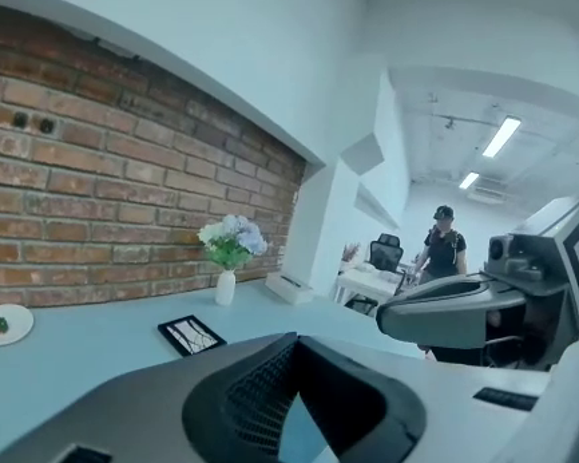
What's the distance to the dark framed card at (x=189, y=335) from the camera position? Around 45.4 cm.
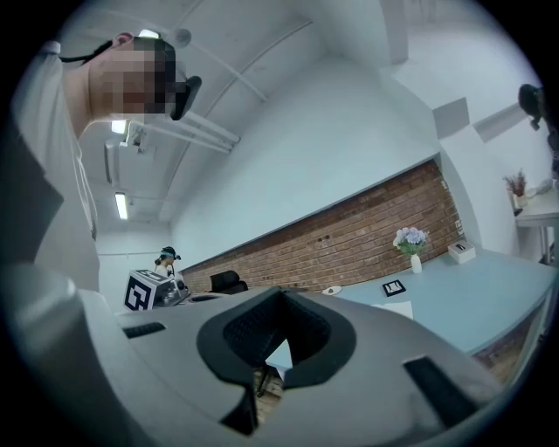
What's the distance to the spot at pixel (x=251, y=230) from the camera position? Around 137.1 cm.
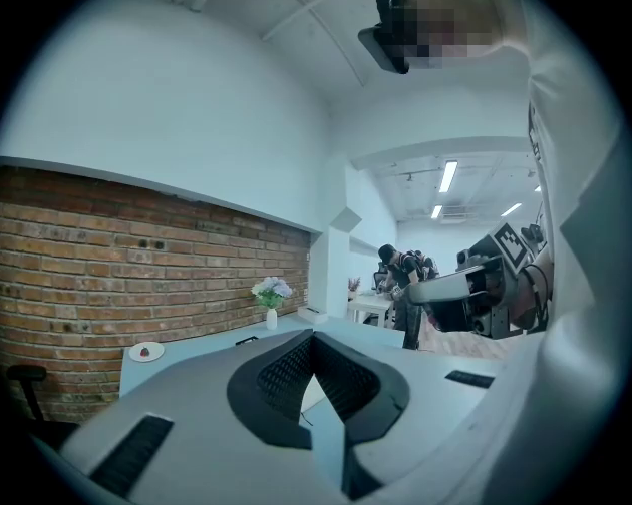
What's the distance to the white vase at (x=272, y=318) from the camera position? Around 80.9 cm.
